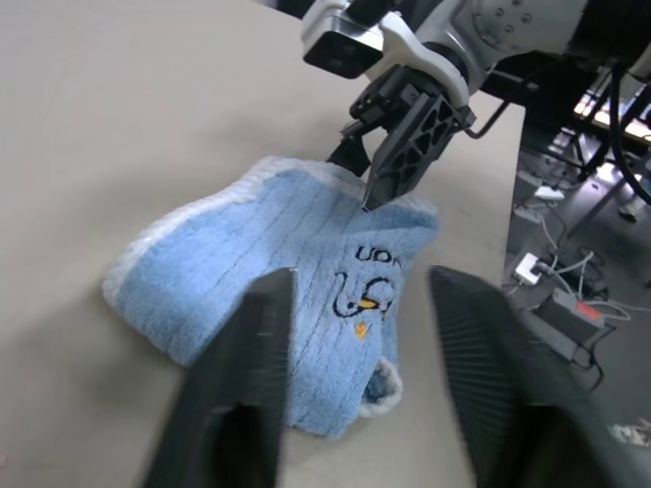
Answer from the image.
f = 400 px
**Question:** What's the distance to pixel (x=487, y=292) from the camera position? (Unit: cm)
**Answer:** ~8.4 cm

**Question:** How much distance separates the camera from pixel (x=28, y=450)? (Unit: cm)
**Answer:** ~13.2 cm

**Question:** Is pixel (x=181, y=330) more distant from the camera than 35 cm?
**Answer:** no

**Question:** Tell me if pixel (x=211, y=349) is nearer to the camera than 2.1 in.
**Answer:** no

